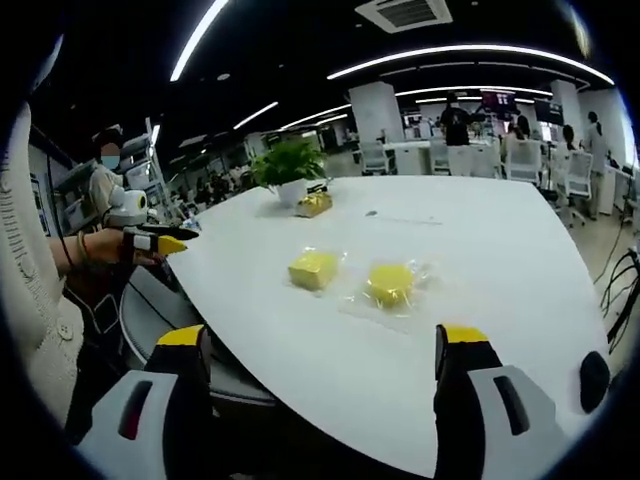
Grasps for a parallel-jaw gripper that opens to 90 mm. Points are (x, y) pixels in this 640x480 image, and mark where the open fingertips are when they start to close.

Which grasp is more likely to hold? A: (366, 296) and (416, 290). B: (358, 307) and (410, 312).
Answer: A

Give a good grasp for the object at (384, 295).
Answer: [[366, 290], [415, 286]]

